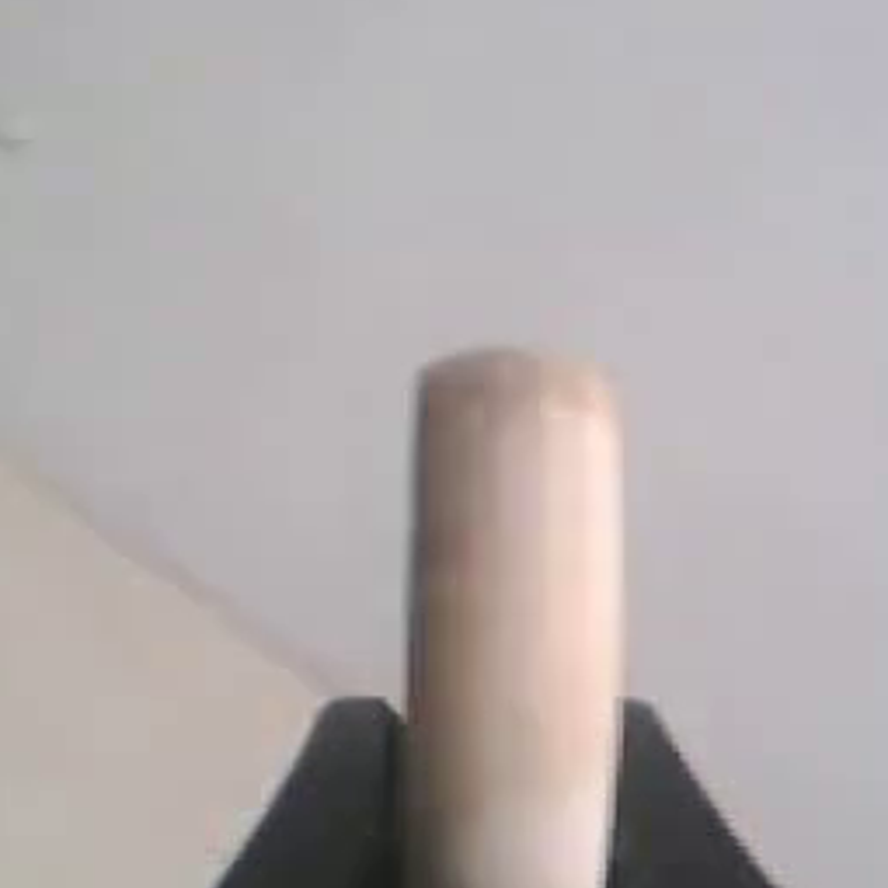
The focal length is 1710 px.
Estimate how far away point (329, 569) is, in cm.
60.7
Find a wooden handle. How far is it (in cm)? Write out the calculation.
Location: (520, 444)
Edges: (404, 800), (610, 807)
Size in the image = sqrt((610 - 404)^2 + (807 - 800)^2) = 206 px
True size ≈ 1.1 cm
Distance = focal length * true size / size in the image = 1710 * 1.1 / 206 = 9.1 cm
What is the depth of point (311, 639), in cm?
62.3
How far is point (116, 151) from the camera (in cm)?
58.8
